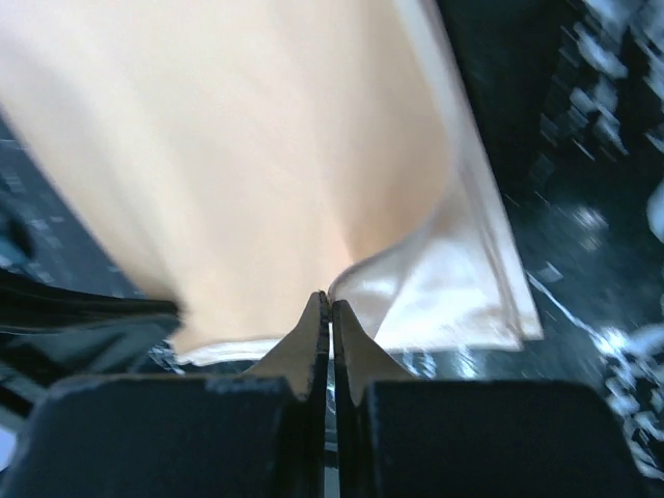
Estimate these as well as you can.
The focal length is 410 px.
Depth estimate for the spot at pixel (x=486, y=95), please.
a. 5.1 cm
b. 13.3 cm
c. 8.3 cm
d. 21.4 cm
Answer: b
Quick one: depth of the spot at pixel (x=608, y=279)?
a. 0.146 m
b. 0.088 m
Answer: a
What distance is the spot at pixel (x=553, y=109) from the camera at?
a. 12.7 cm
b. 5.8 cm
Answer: a
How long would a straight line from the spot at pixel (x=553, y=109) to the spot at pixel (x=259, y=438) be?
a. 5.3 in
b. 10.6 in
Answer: a
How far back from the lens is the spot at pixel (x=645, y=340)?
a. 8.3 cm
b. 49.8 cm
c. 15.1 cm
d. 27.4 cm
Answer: c
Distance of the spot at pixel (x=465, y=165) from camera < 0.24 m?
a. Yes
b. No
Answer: a
